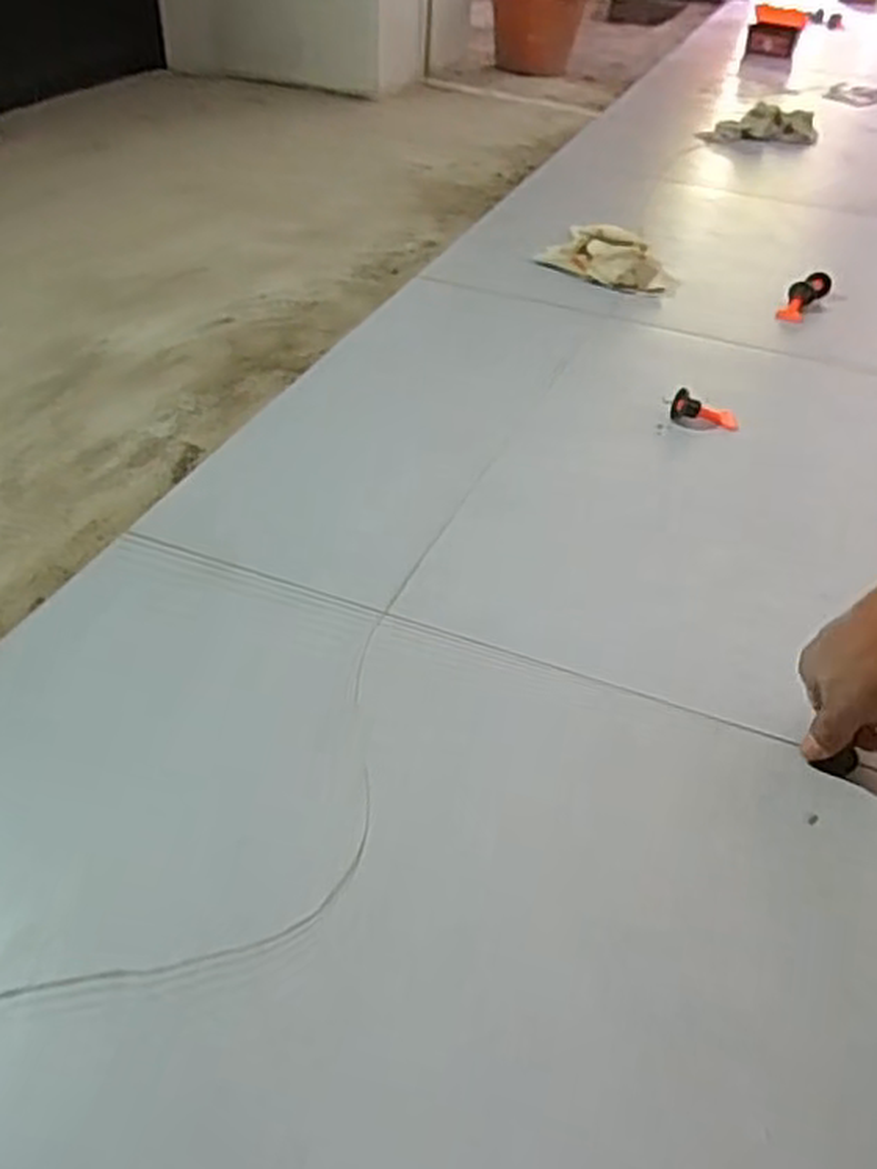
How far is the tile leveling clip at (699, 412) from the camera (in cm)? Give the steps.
Edges: (673, 397), (736, 430)
Physical size ≈ 7.2 cm
Size in the image = sqrt((736 - 673)^2 + (430 - 397)^2) = 71 px
Focal length ≈ 890 px
Distance = focal length * physical size / size in the image = 890 * 7.2 / 71 = 90.3 cm
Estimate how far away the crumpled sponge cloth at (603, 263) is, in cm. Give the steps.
Edges: (550, 246), (672, 289)
Physical size ≈ 17.0 cm
Size in the image = sqrt((672 - 550)^2 + (289 - 246)^2) = 129 px
Distance = focal length * physical size / size in the image = 890 * 17.0 / 129 = 117.3 cm
